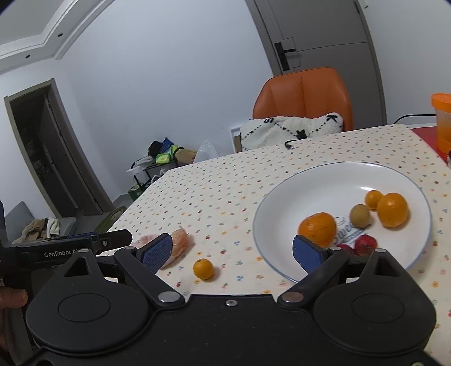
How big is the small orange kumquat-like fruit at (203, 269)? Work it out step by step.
Real size ≈ 2.6 cm
Edge pixels: (198, 259), (208, 279)
Apparent size = √((208 - 198)² + (279 - 259)²) = 22 px
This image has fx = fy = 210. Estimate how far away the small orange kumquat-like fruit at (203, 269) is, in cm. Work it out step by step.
Depth = focal length × real size / apparent size = 210 × 2.6 / 22 = 24.8 cm
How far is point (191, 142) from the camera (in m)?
1.981
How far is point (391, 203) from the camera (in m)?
0.176
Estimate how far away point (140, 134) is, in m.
2.076
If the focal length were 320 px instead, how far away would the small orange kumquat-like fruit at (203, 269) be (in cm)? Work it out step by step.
Depth = focal length × real size / apparent size = 320 × 2.6 / 22 = 37.8 cm
